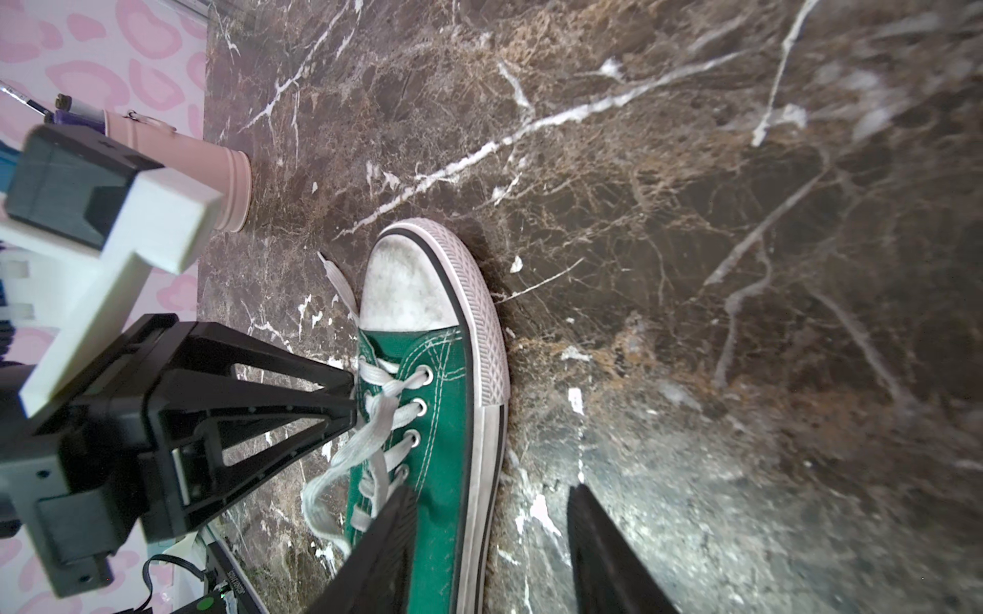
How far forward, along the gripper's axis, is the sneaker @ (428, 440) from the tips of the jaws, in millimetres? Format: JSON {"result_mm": 66}
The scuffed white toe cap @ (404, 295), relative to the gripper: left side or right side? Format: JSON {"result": "left"}
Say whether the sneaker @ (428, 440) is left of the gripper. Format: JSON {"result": true}
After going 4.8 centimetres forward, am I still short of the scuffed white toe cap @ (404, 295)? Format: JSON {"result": true}
